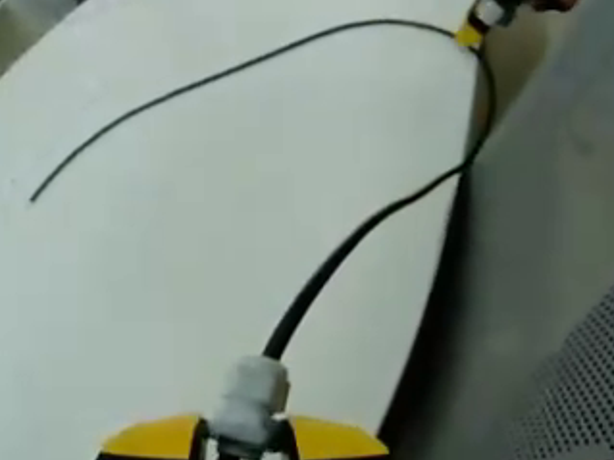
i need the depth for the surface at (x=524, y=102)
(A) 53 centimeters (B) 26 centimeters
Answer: (B)
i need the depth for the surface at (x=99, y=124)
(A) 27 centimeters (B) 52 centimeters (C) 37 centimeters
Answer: (B)
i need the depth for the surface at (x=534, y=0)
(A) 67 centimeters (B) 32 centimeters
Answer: (B)
